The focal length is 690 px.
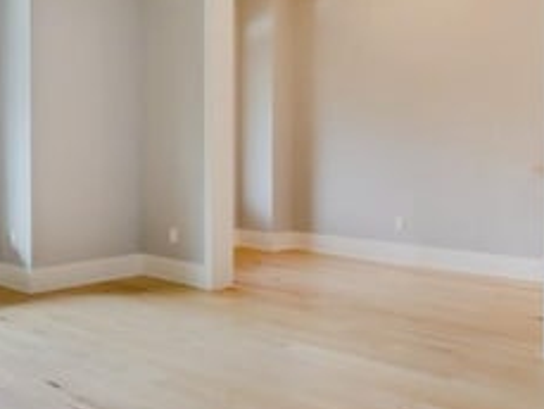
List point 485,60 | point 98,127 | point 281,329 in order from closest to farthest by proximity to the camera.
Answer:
point 281,329 < point 98,127 < point 485,60

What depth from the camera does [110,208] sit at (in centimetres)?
533

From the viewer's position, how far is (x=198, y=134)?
5.19 metres

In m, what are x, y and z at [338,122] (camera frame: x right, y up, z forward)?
(0.60, 0.82, 7.01)

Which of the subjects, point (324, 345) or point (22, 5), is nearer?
point (324, 345)

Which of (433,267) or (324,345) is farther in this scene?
(433,267)

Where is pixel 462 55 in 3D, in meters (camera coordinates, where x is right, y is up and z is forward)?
(1.56, 1.30, 6.36)

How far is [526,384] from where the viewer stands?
11.4 ft

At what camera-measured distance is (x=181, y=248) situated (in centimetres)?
536

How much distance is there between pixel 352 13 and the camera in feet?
22.4

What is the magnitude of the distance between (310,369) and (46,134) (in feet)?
8.36

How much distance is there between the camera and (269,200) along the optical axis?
717cm

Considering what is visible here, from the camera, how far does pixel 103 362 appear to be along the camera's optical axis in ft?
11.0

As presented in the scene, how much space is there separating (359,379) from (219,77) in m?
2.58

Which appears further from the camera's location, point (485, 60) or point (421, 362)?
point (485, 60)

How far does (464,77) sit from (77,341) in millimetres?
4215

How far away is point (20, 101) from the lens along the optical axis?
15.4 ft

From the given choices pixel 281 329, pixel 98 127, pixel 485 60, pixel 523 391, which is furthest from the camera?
pixel 485 60

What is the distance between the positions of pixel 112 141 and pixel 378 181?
8.77ft

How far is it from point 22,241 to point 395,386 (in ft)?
9.10

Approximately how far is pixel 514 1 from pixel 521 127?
1.03m

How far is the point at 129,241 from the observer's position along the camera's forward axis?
5.52 metres

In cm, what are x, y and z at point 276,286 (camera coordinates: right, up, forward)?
(0, -61, 540)
